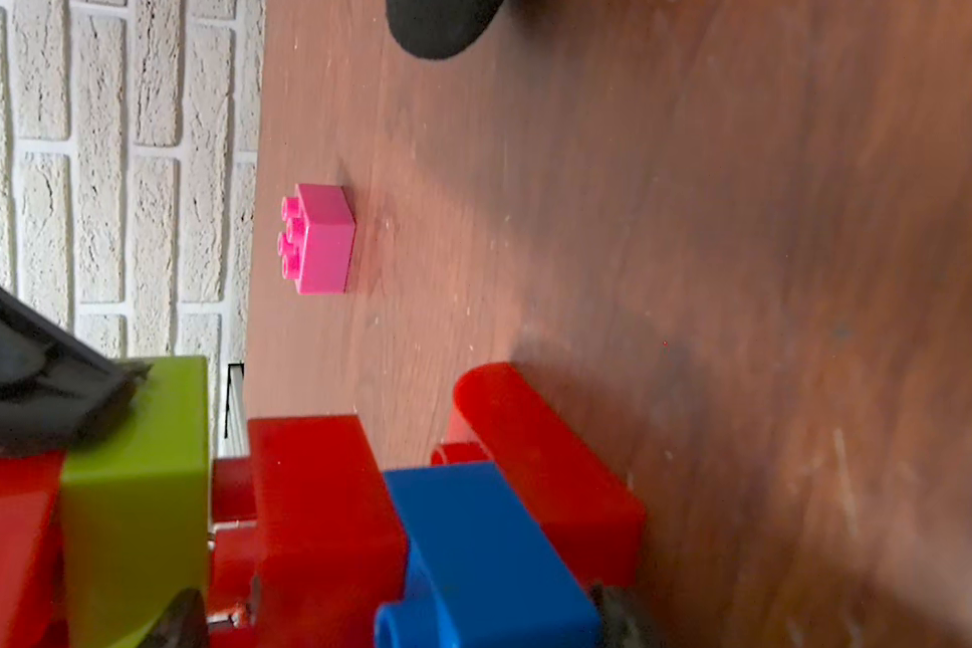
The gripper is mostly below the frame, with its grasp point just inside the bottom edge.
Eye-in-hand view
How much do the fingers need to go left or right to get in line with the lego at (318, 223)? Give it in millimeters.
Left by 36 millimeters
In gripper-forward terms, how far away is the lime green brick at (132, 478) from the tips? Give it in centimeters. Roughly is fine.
About 1 centimeter
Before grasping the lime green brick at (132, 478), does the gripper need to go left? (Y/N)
Y
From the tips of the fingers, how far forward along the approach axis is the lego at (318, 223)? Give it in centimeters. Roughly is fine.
About 17 centimeters
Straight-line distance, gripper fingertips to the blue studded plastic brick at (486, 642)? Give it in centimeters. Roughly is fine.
About 2 centimeters
